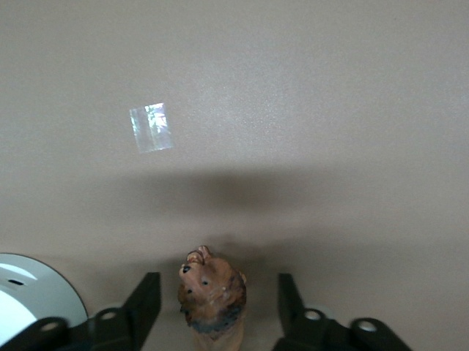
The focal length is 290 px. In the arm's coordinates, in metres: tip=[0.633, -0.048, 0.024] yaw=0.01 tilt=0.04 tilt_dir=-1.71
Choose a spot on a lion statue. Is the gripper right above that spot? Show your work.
Lion statue: at (212, 293)
Where the gripper would land: (218, 285)
Gap right in the picture ~ 0.000 m
Gap up in the picture ~ 0.014 m, ignoring height (the point only appears below the landing spot because of the viewpoint)
Picture right, in the arm's axes = (cos(yaw), sin(yaw)) = (cos(0.01), sin(0.01)) = (1.000, 0.010)
Picture up, in the arm's axes = (-sin(yaw), cos(yaw)) = (-0.010, 1.000)
Move = gap right * picture right + gap up * picture up = 0.000 * (1.000, 0.010) + 0.014 * (-0.010, 1.000) = (0.000, 0.014) m
Goal = tip + move = (0.633, -0.048) + (0.000, 0.014) = (0.633, -0.034) m
Length of the move = sqrt(0.000**2 + 0.014**2) = 0.014 m
Lined up (within 0.02 m)? 0.014 < 0.02, so yes
